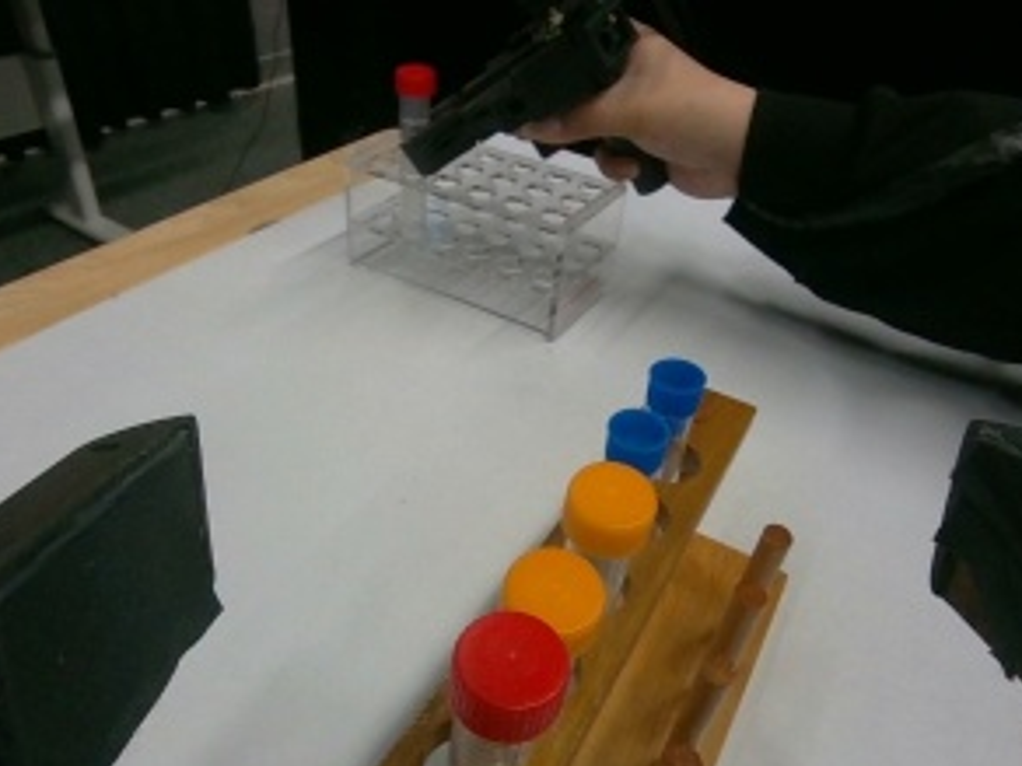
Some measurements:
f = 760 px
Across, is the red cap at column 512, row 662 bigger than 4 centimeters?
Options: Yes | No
No
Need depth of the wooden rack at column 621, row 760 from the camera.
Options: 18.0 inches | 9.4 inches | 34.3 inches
9.4 inches
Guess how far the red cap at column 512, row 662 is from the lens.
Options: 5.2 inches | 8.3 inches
5.2 inches
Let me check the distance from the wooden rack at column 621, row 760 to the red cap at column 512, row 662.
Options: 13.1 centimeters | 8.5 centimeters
13.1 centimeters
